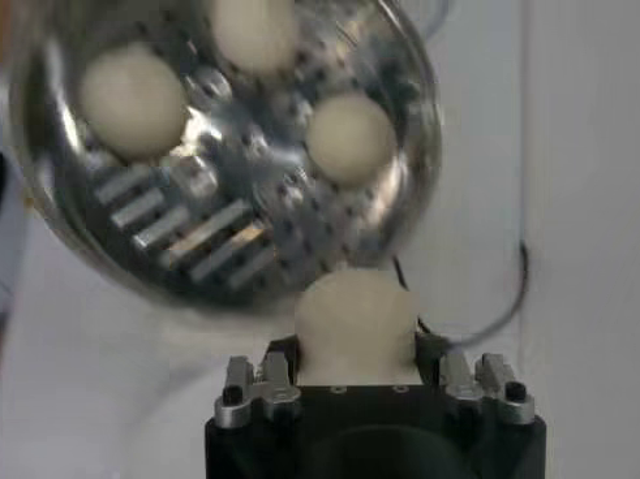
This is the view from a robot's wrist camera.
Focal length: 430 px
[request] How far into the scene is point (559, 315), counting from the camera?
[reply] about 57 cm
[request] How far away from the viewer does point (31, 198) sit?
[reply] about 26 cm
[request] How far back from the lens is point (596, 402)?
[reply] about 56 cm
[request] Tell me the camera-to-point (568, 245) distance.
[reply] about 59 cm
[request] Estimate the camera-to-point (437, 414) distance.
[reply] about 15 cm
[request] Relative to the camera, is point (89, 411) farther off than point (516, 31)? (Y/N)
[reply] N
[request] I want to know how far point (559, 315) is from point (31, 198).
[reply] about 60 cm
